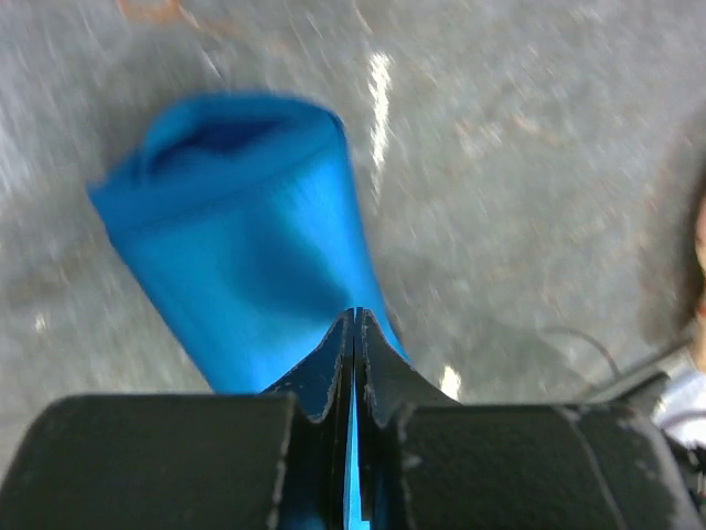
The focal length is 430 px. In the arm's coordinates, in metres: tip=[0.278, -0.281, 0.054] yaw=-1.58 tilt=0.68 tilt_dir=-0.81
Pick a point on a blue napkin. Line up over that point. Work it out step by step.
Blue napkin: at (232, 215)
Where the gripper would land: (344, 311)
Gap right in the image ≈ -0.033 m
Gap up in the image ≈ 0.040 m
Image right, in the arm's axes = (cos(yaw), sin(yaw)) = (cos(-1.58), sin(-1.58)) = (-0.009, -1.000)
Image up, in the arm's axes = (-sin(yaw), cos(yaw)) = (1.000, -0.009)
Move = gap right × image right + gap up × image up = -0.033 × (-0.009, -1.000) + 0.040 × (1.000, -0.009) = (0.040, 0.033) m
New position = tip + move = (0.278, -0.281) + (0.040, 0.033) = (0.318, -0.248) m
Distance to move = √(0.040² + 0.033²) = 0.052 m
Lined up before moving (within 0.02 m)? 0.052 ≥ 0.02, so no
